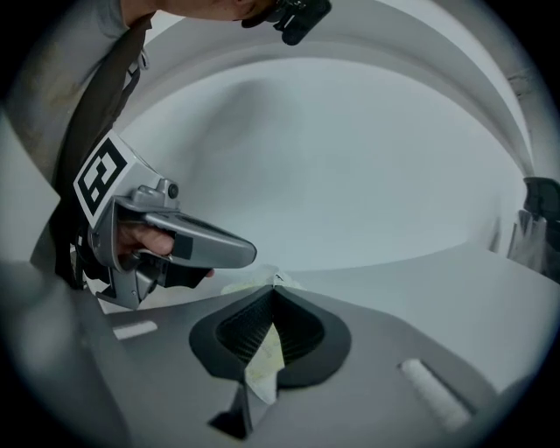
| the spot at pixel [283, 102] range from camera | 0.25 metres |
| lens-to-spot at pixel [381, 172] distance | 0.26 metres |
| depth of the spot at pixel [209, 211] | 0.32 metres |
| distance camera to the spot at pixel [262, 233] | 0.32 metres |
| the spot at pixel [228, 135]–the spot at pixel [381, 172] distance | 0.38 metres |
